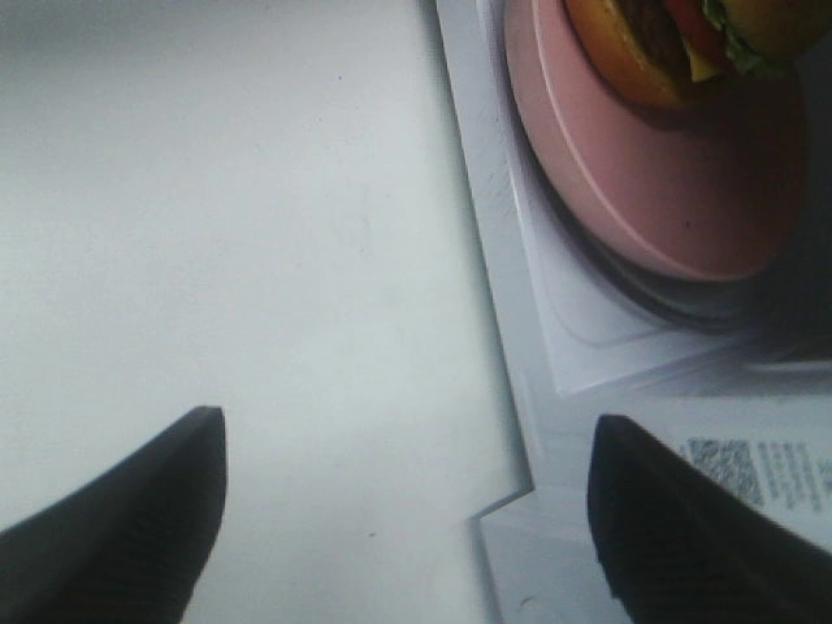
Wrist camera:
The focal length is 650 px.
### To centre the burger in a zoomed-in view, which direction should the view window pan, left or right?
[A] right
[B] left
[A]

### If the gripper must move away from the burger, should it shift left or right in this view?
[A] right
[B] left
[B]

